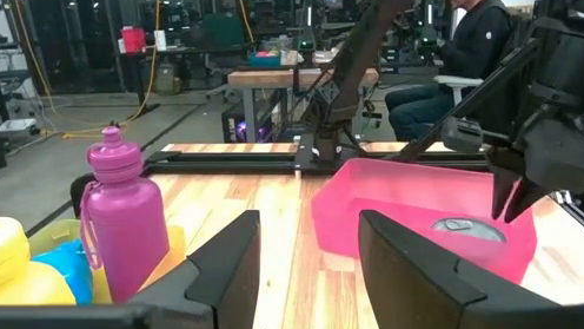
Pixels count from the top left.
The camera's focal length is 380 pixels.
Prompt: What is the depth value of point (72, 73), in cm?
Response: 491.1 cm from the camera.

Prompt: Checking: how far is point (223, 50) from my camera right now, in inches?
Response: Approximately 154.4 in.

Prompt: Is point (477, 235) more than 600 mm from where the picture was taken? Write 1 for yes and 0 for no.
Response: 0

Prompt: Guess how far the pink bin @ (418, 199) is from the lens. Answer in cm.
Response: Its depth is about 60.7 cm.

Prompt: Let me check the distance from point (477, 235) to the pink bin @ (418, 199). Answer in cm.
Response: Just about 18.7 cm.

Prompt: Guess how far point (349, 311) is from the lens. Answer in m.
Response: 0.407 m.

